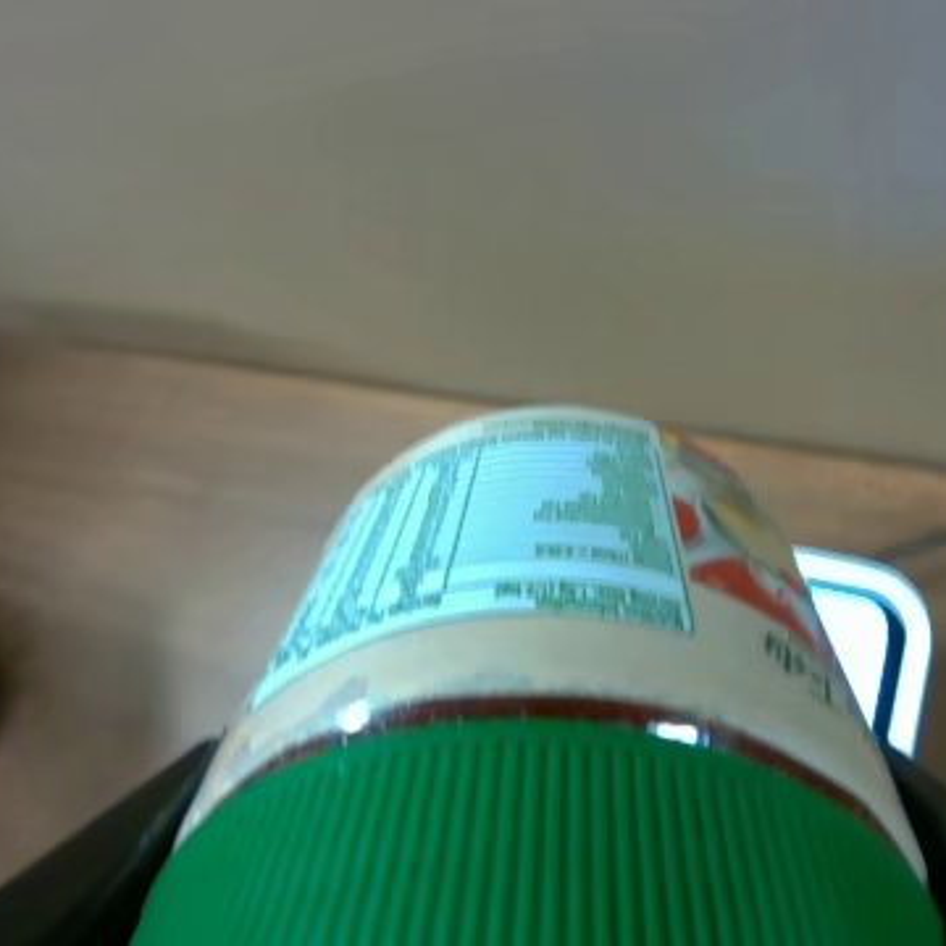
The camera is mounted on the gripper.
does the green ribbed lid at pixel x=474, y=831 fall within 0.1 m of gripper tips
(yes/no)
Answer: yes
